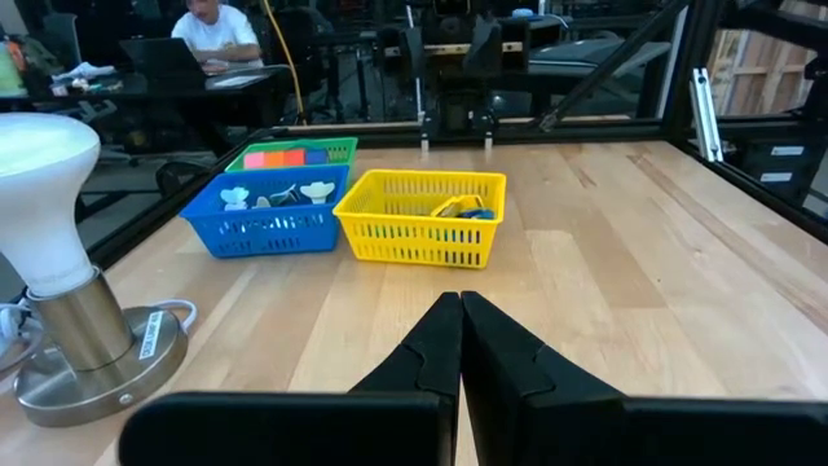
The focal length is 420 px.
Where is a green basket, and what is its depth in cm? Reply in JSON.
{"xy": [340, 146], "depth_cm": 58.5}
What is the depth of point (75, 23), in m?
2.591
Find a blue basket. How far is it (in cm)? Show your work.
Position in the image: (298, 228)
Edge pixels: (184, 218), (333, 207)
Span in the image = √((333 − 184)² + (218 − 207)²) = 149 px
Actual span ≈ 13.9 cm
Depth = focal length × actual span ÷ span in the image = 420 × 13.9 ÷ 149 = 39.2 cm
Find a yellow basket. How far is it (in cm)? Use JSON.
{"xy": [390, 202], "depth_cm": 48.4}
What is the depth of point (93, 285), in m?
0.260
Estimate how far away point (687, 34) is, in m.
0.610
